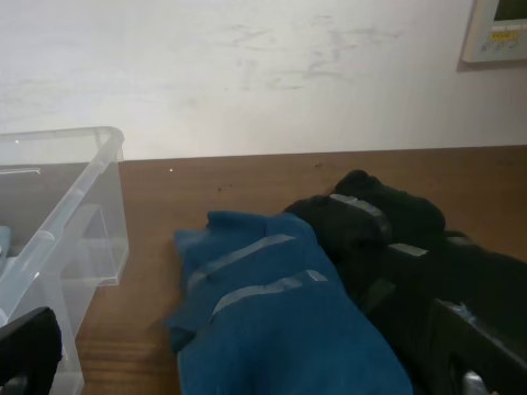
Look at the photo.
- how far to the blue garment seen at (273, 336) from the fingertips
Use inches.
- 4.6in
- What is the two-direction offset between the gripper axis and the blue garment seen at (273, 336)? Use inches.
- right by 1.0in and down by 3.3in
